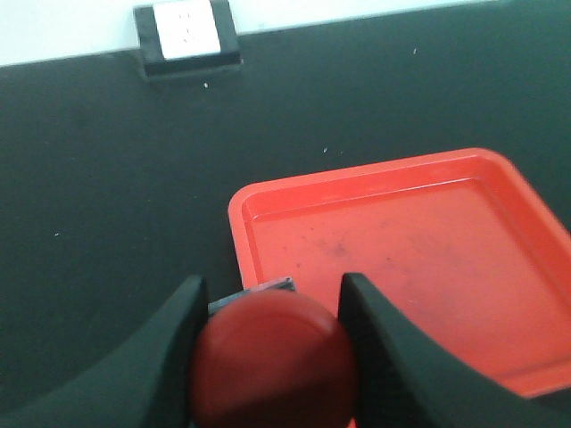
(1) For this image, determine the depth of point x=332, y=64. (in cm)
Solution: Around 69.9 centimeters.
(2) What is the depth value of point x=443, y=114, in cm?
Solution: Around 61.9 centimeters.
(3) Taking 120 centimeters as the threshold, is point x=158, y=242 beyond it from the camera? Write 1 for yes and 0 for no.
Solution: 0
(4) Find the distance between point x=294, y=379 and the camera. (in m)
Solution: Around 0.096 meters.
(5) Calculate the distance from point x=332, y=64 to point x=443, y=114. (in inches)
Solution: Around 7.5 inches.
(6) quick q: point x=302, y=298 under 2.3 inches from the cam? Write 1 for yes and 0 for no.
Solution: 0
